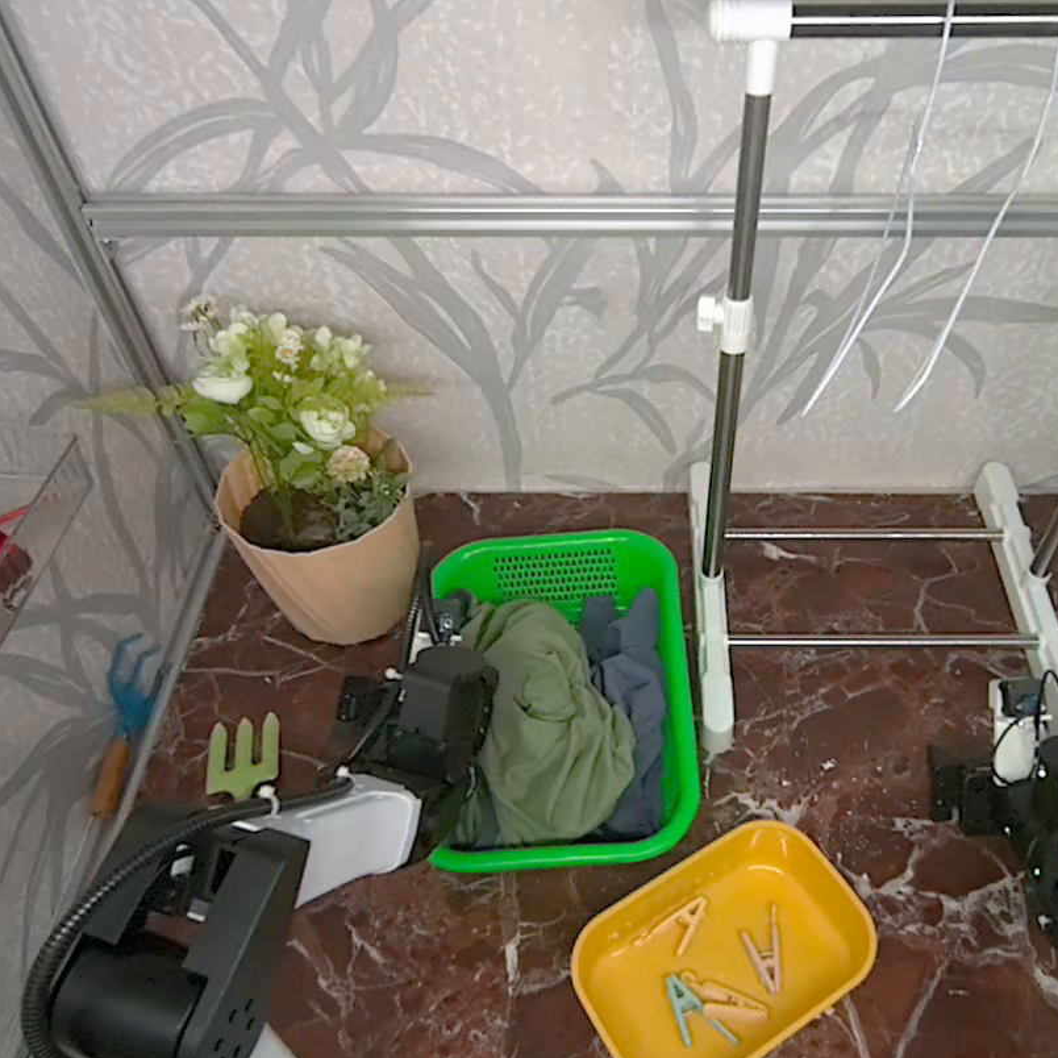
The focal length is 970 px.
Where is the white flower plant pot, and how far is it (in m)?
(312, 466), 0.968 m
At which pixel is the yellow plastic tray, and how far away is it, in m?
(727, 945), 0.864 m
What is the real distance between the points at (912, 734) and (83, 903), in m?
0.793
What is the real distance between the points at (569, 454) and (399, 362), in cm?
23.7
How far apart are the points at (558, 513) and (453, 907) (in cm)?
50.4
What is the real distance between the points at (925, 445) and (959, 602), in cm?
22.0
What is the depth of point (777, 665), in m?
1.071
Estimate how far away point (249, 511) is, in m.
1.045
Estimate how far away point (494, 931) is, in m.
0.884
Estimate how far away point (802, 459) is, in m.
1.237
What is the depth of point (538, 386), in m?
1.155
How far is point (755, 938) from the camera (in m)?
0.865
